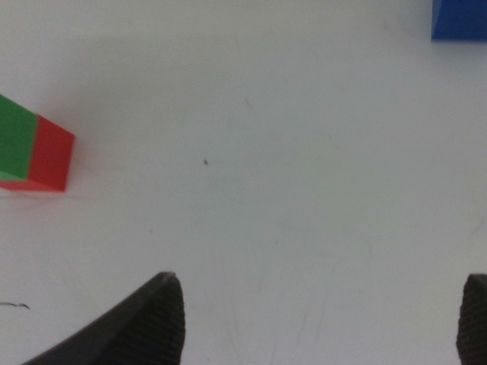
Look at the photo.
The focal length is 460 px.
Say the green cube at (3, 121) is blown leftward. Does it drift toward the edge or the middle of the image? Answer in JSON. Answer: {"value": "the edge"}
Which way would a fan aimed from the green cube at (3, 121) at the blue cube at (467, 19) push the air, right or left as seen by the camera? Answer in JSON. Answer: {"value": "right"}
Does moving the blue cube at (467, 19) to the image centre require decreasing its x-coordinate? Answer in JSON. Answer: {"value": "yes"}
